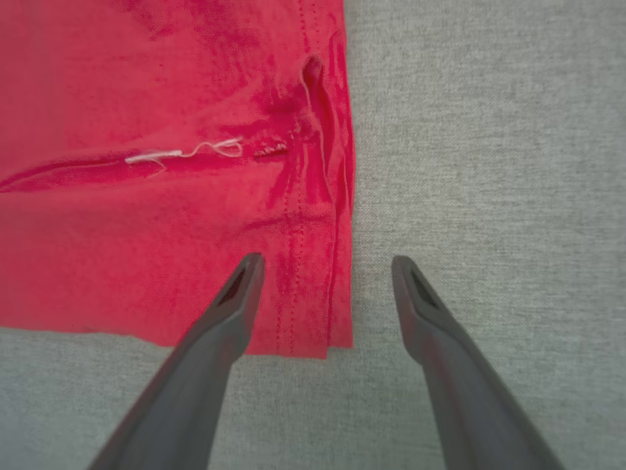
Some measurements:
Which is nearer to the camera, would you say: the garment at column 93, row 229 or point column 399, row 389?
point column 399, row 389
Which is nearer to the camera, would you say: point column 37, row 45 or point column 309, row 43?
point column 309, row 43
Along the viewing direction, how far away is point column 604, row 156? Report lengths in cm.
11.0
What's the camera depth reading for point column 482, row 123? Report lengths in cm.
11.9
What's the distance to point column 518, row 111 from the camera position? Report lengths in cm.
11.7
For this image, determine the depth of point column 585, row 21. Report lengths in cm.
11.6
